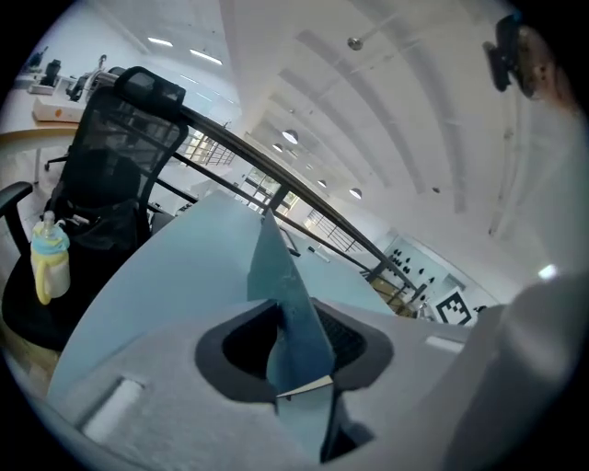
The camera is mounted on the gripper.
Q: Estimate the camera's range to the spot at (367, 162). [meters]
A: 4.182
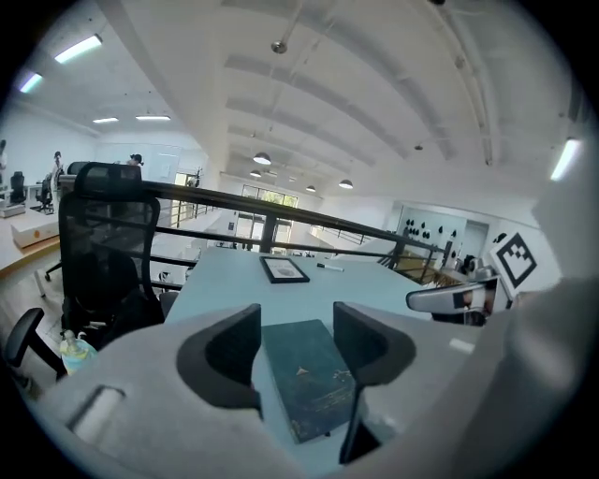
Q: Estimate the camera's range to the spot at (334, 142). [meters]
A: 3.917
